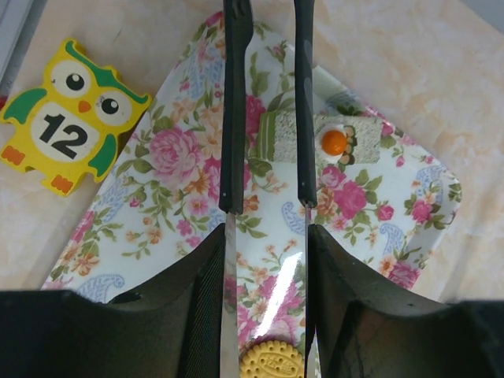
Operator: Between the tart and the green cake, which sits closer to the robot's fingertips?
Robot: the green cake
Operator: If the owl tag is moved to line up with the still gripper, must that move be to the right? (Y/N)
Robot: Y
